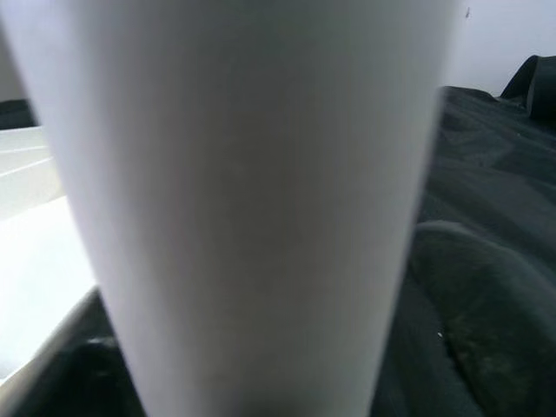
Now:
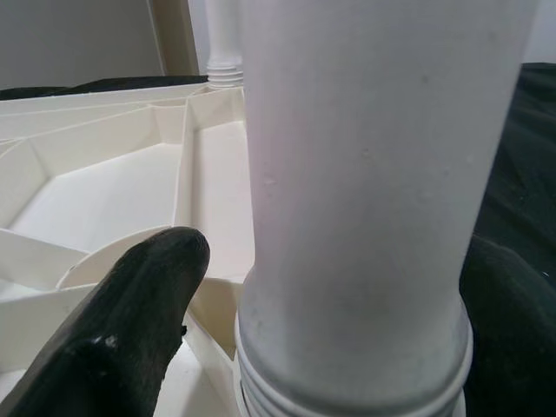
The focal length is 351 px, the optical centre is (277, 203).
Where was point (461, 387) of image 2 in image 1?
out of view
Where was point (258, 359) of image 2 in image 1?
out of view
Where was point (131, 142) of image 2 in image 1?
[57, 186]
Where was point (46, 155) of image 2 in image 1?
out of view
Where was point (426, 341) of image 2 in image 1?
out of view
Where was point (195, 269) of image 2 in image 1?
on the gripper
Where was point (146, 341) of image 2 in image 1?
on the gripper
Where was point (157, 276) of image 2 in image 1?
on the gripper
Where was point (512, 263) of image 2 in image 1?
on the gripper
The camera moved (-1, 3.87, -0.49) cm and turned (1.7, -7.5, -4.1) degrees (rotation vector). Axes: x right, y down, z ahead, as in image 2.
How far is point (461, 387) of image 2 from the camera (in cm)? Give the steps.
Same point in image 1: out of view, so can't triangulate
Depth ~ 6.2 cm
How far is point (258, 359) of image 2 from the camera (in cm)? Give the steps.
Same point in image 1: out of view, so can't triangulate
Depth ~ 6.0 cm
